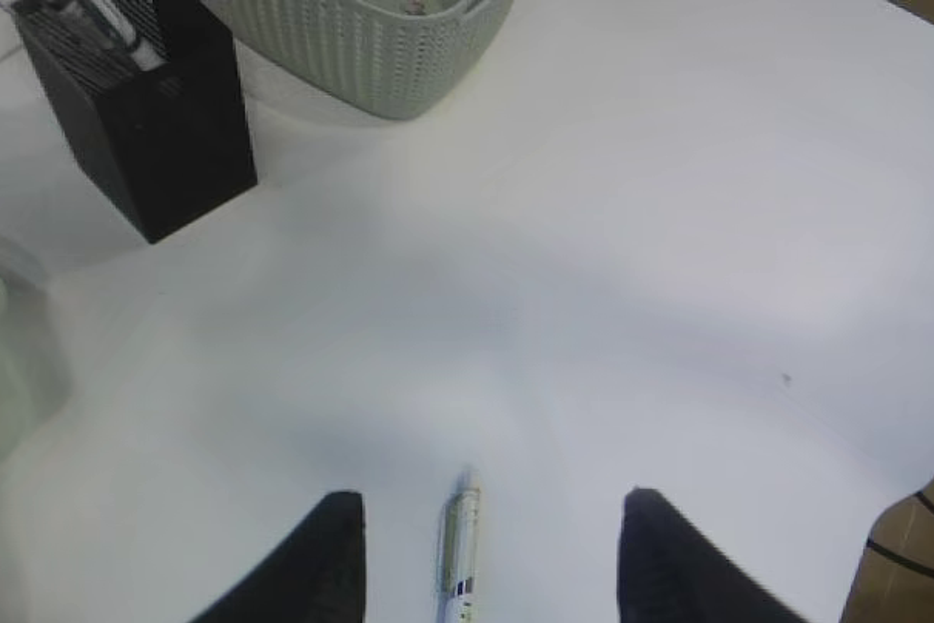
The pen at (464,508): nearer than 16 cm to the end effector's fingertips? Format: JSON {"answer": false}
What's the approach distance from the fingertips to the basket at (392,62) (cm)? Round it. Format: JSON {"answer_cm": 36}
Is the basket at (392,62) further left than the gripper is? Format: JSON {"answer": true}
